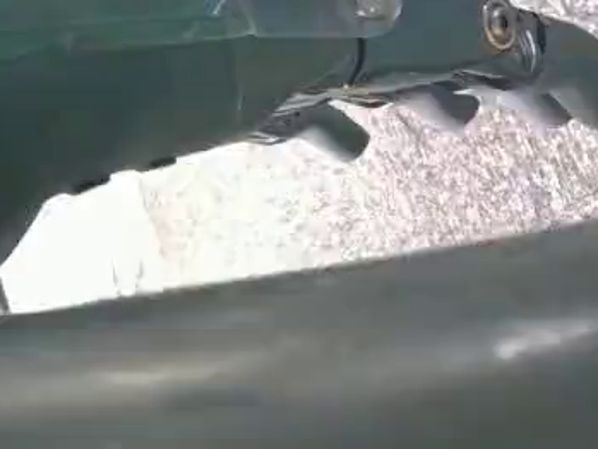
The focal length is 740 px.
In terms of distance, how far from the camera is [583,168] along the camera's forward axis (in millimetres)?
443

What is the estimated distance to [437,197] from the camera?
1.855 ft

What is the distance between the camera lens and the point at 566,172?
1.492ft

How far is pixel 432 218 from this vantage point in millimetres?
573

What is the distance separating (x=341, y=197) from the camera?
0.681 m

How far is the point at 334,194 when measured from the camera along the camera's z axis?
69.2 centimetres

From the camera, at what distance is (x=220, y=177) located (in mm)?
895
